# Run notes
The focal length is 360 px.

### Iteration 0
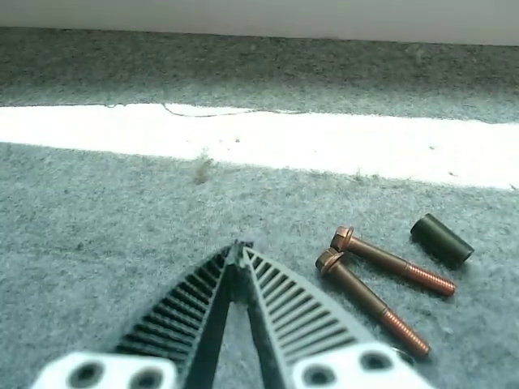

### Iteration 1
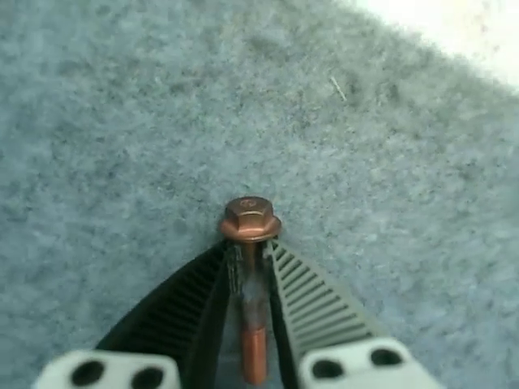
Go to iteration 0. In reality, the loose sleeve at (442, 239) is 2 cm wide.
